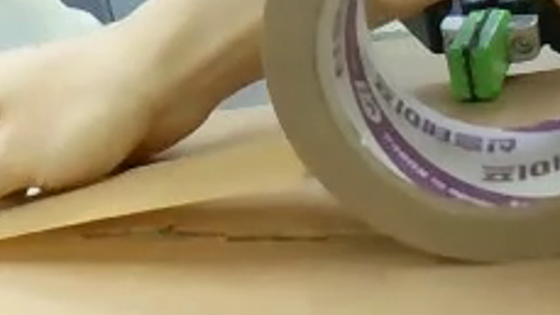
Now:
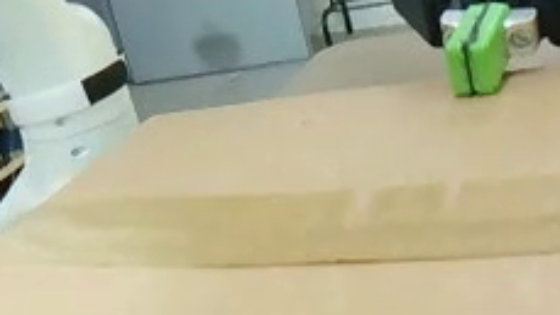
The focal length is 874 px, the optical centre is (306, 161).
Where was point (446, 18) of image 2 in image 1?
[447, 24]
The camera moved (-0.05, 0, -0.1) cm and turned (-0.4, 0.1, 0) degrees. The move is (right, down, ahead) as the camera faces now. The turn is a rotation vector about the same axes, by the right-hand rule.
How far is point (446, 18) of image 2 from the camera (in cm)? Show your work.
In image 1: (447, 24)
Lens distortion: small
With the camera's turn undone = (447, 24) rotated by (0.4, -0.1, 0) degrees = (446, 18)
Parallax in x = 446 − 446 = 0 px, too small to triangulate
Depth ≈ 35.5 cm
